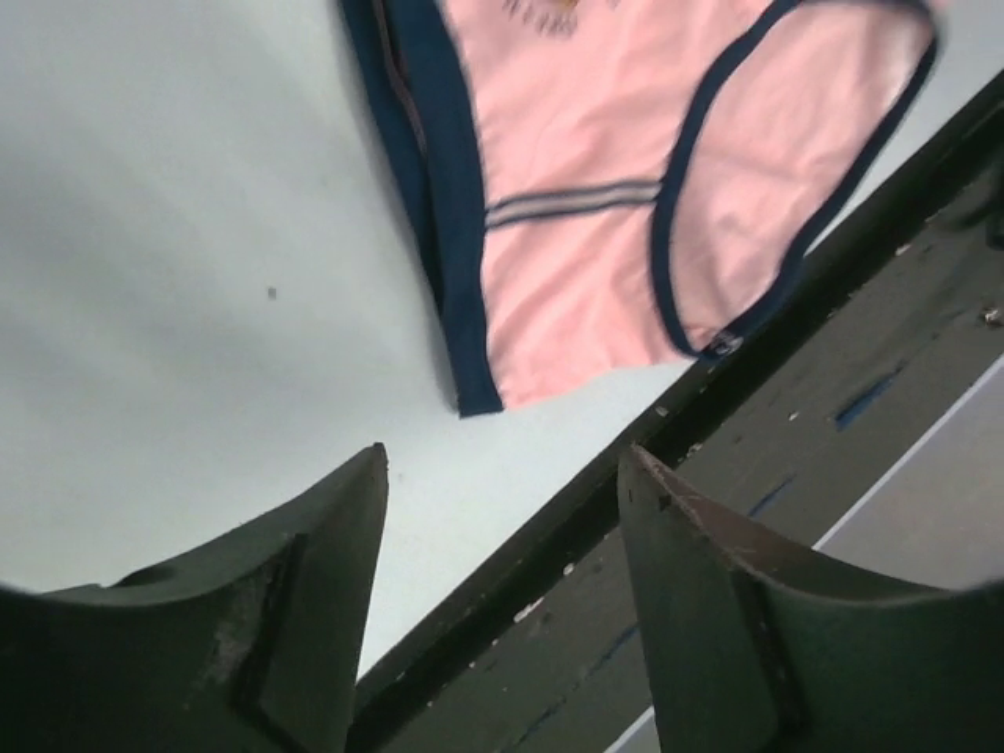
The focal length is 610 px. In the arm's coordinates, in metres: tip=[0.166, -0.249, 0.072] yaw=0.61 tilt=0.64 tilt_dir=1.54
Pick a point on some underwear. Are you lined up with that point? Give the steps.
Underwear: pixel (622, 171)
Where the gripper would land if lowered straight down: (421, 366)
Offset right in the image ≈ 0.074 m
Offset up in the image ≈ 0.061 m
Image right, in the arm's axes = (cos(yaw), sin(yaw)) = (cos(0.61), sin(0.61)) = (0.820, 0.573)
Image up, in the arm's axes = (-sin(yaw), cos(yaw)) = (-0.573, 0.820)
Move = offset right · image right + offset up · image up = 0.074 · (0.820, 0.573) + 0.061 · (-0.573, 0.820) = (0.026, 0.092) m
Goal = tip + move = (0.166, -0.249) + (0.026, 0.092) = (0.192, -0.157) m
Distance to move = √(0.026² + 0.092²) = 0.096 m
Lined up (within 0.02 m)? 0.096 ≥ 0.02, so no
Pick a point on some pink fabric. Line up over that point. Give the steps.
Pink fabric: pixel (581, 85)
Where the gripper would land if lowered straight down: (421, 366)
Offset right in the image ≈ 0.057 m
Offset up in the image ≈ 0.086 m
Image right, in the arm's axes = (cos(yaw), sin(yaw)) = (cos(0.61), sin(0.61)) = (0.820, 0.573)
Image up, in the arm's axes = (-sin(yaw), cos(yaw)) = (-0.573, 0.820)
Move = offset right · image right + offset up · image up = 0.057 · (0.820, 0.573) + 0.086 · (-0.573, 0.820) = (-0.003, 0.103) m
Goal = tip + move = (0.166, -0.249) + (-0.003, 0.103) = (0.163, -0.146) m
Distance to move = √((-0.003)² + 0.103²) = 0.103 m
Already lined up (within 0.02 m)? 0.103 ≥ 0.02, so no
